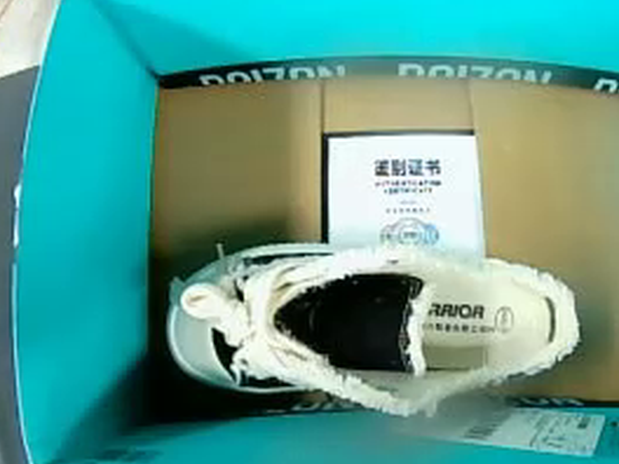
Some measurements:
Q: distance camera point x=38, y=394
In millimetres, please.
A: 225 millimetres
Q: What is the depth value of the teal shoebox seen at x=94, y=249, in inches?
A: 11.9 inches
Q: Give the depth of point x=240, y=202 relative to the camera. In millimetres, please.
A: 372 millimetres
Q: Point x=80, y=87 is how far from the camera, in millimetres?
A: 288 millimetres
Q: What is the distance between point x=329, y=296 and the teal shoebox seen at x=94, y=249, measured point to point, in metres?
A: 0.156 metres
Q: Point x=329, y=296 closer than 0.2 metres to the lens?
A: no
